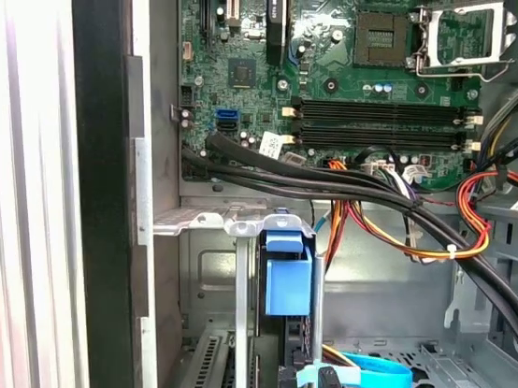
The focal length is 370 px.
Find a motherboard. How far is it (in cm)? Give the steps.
Location: (314, 74)
Edge pixels: (180, 94), (479, 94)
Span in pixels = 479 - 180 = 299 px
Physical span ≈ 24.2 cm
Depth = focal length × physical span / span in pixels = 370 × 24.2 / 299 = 29.9 cm
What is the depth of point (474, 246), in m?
0.24
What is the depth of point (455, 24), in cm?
29.6
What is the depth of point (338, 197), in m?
0.24
